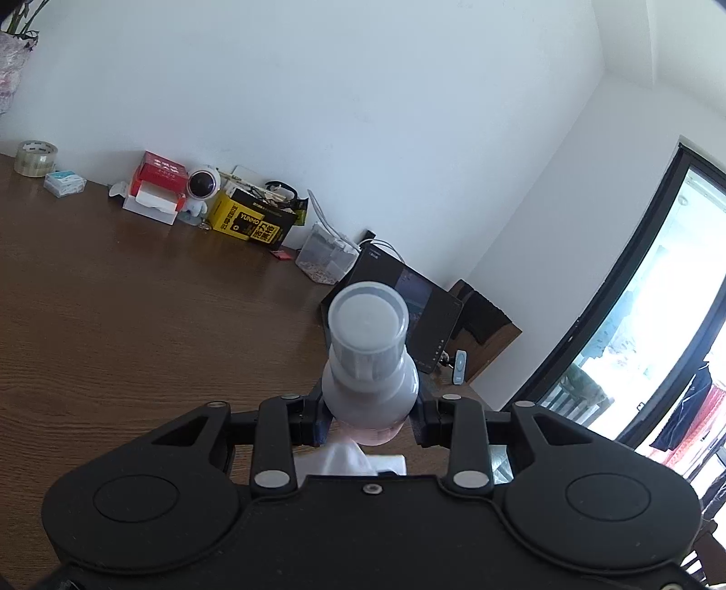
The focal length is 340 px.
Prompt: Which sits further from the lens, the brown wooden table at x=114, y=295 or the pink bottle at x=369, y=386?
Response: The brown wooden table.

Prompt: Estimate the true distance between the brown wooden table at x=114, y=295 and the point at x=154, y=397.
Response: 16.3 centimeters.

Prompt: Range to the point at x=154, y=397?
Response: 27.6 centimeters.

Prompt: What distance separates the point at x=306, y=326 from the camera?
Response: 62.3 centimeters.

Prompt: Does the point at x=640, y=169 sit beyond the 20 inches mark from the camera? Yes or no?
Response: Yes.

